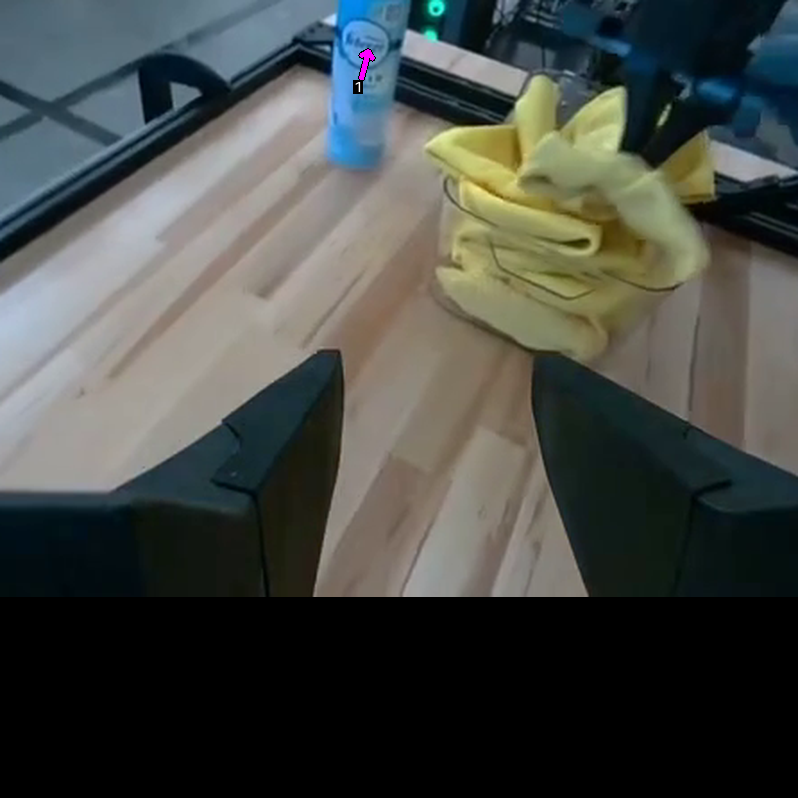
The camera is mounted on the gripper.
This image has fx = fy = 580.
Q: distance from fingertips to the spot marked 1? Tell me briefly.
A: Something like 43.1 centimeters.
